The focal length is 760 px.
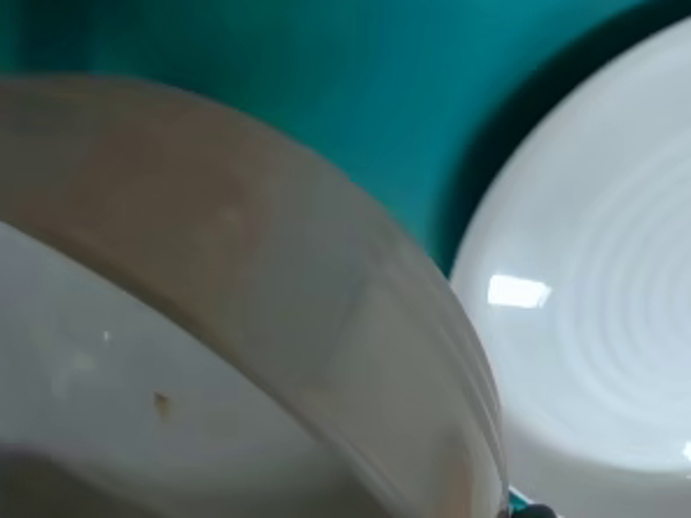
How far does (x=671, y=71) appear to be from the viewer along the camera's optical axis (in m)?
0.178

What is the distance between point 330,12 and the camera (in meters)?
0.177

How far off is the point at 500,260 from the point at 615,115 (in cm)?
5.0

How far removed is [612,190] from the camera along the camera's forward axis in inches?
7.76

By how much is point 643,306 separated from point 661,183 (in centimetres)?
4.1

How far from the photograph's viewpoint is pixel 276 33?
7.10 inches

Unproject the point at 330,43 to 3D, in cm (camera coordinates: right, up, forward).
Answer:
(-0.3, 5.0, 18.1)

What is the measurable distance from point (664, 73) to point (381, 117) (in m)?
0.071

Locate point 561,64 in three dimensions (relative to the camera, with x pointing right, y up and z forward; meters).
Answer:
(0.053, 0.048, 0.180)

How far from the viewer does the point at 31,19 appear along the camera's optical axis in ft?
0.578

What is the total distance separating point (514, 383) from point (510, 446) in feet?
0.072

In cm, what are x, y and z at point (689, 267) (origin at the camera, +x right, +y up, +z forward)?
(10.1, -0.2, 21.0)

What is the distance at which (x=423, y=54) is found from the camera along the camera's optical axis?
18.1 cm

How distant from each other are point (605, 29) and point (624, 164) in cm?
3.7

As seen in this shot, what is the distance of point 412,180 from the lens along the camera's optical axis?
0.197m

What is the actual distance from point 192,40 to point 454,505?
14.0cm

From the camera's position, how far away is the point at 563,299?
0.709ft

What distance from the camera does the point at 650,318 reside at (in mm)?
219
